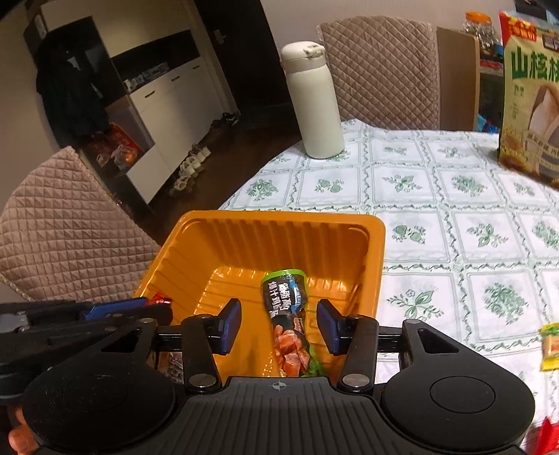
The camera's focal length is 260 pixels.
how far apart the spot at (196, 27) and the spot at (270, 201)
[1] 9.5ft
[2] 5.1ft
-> 1
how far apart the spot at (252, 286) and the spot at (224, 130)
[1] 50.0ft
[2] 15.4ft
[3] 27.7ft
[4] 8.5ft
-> 4
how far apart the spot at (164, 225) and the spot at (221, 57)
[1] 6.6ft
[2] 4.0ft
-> 1
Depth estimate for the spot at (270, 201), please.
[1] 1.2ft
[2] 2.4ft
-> 1
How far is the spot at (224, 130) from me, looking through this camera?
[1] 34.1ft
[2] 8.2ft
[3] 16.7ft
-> 2
